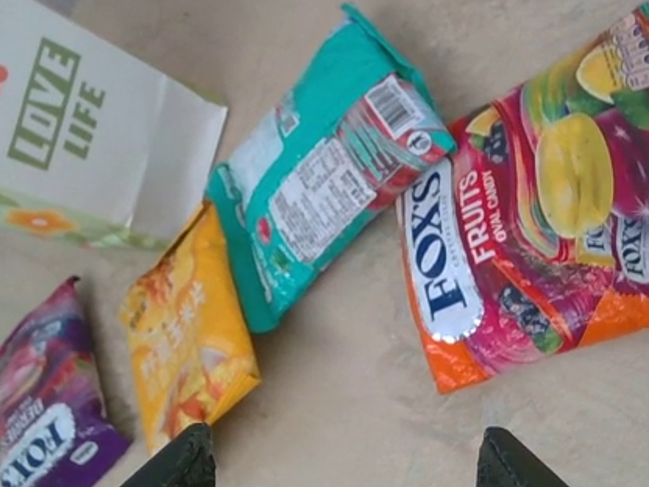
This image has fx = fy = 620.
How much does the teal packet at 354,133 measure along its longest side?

approximately 15.1 cm

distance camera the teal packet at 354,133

approximately 32.2 cm

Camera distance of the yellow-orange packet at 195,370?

approximately 34.7 cm

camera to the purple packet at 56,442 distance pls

approximately 41.9 cm

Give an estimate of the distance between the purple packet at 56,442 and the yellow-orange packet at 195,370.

approximately 14.9 cm

